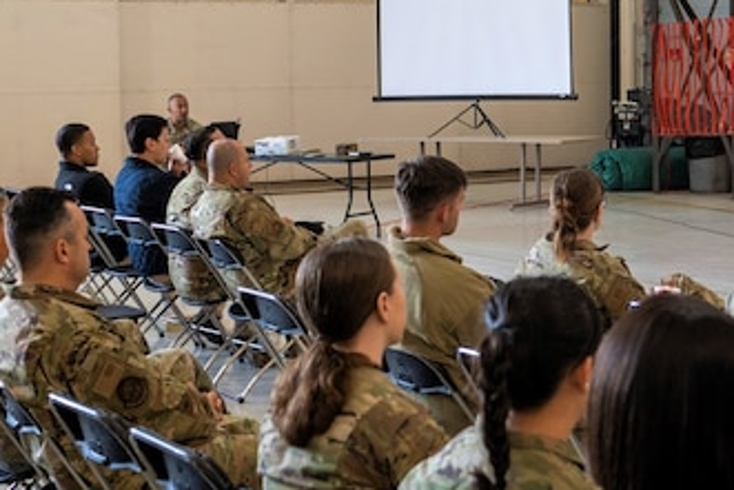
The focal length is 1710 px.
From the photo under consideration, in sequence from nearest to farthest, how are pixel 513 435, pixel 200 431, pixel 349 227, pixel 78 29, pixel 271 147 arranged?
pixel 513 435
pixel 200 431
pixel 349 227
pixel 271 147
pixel 78 29

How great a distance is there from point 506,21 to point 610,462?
44.8 feet

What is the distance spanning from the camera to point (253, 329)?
8.32 metres

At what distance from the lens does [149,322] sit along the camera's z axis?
30.0 feet

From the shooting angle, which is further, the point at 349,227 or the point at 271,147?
the point at 271,147

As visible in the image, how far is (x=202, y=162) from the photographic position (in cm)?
931

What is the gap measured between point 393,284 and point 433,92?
13.2 meters

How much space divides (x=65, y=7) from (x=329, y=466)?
1489cm

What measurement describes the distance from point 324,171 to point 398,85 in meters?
2.46

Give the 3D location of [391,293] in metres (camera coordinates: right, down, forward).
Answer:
(0.05, 0.10, 3.43)

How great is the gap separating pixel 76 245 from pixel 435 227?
4.39 feet

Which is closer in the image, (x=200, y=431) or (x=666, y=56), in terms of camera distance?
(x=200, y=431)

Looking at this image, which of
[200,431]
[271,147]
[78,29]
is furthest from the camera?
[78,29]

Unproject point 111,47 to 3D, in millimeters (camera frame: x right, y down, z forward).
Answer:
(-2575, -2015, 17786)

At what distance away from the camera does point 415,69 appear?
1672cm

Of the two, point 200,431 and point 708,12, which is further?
point 708,12

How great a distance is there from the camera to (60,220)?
4503mm

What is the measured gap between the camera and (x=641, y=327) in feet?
7.56

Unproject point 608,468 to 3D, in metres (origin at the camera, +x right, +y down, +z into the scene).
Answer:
(0.33, 0.30, 2.30)

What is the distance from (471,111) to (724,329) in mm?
17465

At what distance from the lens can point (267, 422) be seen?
355 cm

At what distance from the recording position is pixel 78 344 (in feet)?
14.5

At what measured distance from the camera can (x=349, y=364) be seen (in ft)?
11.0
